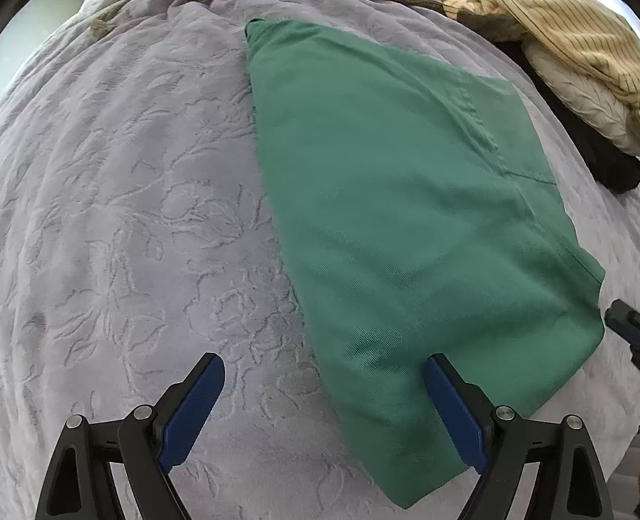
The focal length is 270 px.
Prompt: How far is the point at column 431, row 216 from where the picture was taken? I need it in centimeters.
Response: It's about 12.1 cm away.

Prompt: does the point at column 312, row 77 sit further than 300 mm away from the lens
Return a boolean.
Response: False

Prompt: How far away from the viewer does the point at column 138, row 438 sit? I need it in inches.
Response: Somewhere near 2.0 in.

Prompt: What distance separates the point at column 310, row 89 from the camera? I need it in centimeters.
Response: I'd estimate 13.9 cm.

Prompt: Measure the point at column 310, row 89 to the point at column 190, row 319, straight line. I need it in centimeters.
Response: I'd say 15.3 cm.

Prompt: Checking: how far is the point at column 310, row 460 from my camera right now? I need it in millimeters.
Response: It's roughly 129 mm from the lens.

